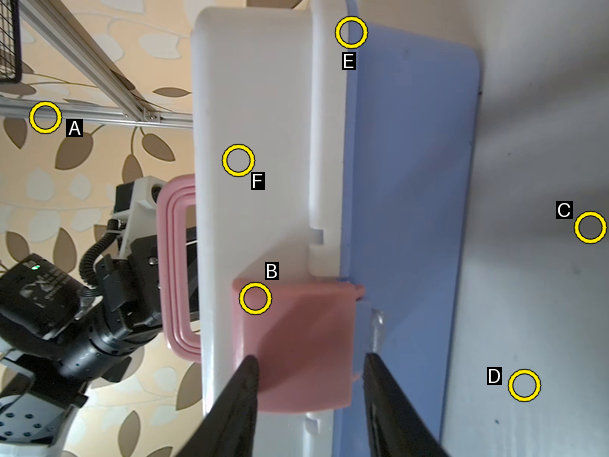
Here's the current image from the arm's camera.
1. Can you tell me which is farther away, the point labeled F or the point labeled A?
point labeled A
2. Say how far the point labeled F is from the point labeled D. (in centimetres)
13.9
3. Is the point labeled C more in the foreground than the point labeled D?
Yes
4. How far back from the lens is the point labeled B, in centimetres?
9.5
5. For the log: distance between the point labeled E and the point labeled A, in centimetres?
93.3
